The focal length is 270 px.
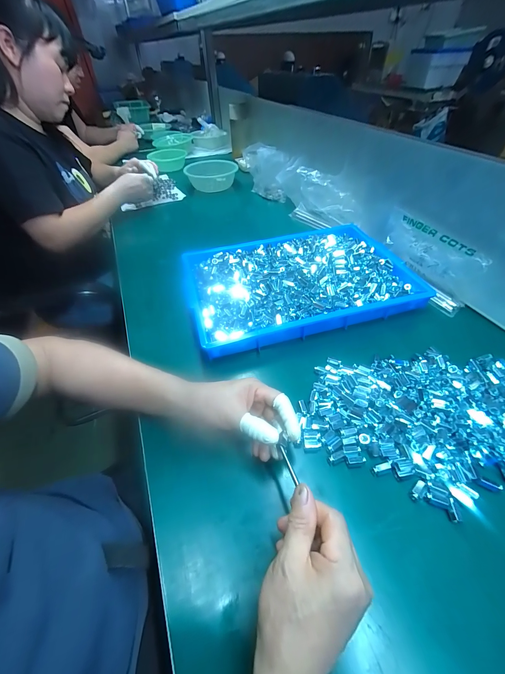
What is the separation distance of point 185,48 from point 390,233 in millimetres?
2226

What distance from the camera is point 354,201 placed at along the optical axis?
26.55 inches

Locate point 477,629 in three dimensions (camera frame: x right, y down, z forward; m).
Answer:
(0.202, 0.262, 0.244)

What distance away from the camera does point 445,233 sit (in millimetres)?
490

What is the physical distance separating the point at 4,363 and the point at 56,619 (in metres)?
0.241

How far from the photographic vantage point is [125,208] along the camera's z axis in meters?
0.889

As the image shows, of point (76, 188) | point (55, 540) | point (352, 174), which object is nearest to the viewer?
point (55, 540)

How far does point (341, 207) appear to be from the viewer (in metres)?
0.673

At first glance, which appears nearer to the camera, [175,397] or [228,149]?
[175,397]

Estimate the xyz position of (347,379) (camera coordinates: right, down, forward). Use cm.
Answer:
(14.0, 6.2, 39.7)

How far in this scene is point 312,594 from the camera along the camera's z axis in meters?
0.199

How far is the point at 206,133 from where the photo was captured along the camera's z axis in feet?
4.129

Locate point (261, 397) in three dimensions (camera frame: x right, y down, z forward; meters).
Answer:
(0.011, 0.074, 0.330)

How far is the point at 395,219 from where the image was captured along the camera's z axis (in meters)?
0.578

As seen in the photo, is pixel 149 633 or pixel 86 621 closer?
pixel 86 621

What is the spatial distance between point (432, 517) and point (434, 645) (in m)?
0.100

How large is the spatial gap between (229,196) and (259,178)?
132mm

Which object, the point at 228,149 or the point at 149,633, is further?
the point at 228,149

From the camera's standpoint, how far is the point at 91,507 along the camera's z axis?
14.67 inches

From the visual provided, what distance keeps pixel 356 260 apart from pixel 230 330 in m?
0.286

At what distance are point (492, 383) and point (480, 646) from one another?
293 millimetres

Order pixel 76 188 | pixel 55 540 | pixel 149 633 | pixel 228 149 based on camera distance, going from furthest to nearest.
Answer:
pixel 228 149
pixel 76 188
pixel 149 633
pixel 55 540

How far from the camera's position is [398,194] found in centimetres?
58.2
